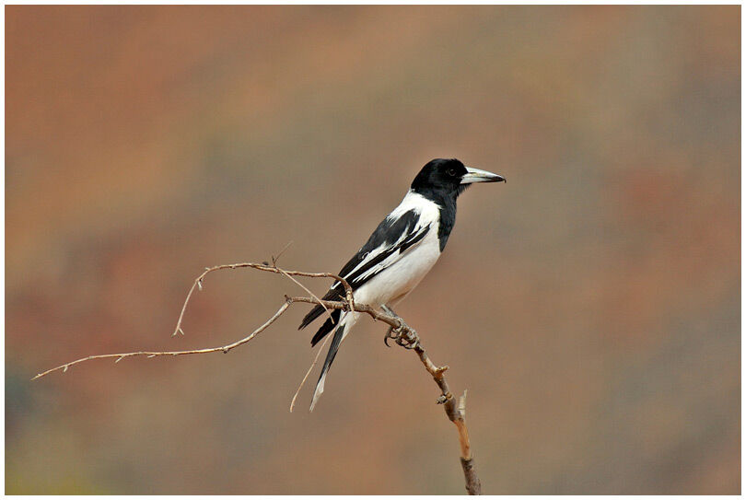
Operator: Based on this photo, what's the distance between the bare branch @ (x=175, y=354) and the bird @ (x=398, y=250)?
A) 0.37 m
B) 3.83 m
C) 0.81 m
D) 1.76 m
Robot: A
Operator: How far is the thin twig @ (x=260, y=268) from me, looking through this camera?
A) 0.93 m
B) 1.86 m
C) 0.46 m
Robot: A
Operator: Can you estimate how far the spot at (x=433, y=187) is from the thin twig @ (x=260, y=268)?
A) 0.86 m
B) 0.43 m
Robot: B
Operator: If I drew a straight line from the spot at (x=437, y=194) to the spot at (x=412, y=219), how long would it be?
A) 0.04 m
B) 0.06 m
Robot: B
Operator: How far from the camera would you say the bird @ (x=398, y=250) is?
A) 0.73 m
B) 0.43 m
C) 1.24 m
Robot: C
Operator: Which is further off, the spot at (x=383, y=277) or the bare branch @ (x=175, y=354)?
A) the spot at (x=383, y=277)
B) the bare branch @ (x=175, y=354)
Robot: A
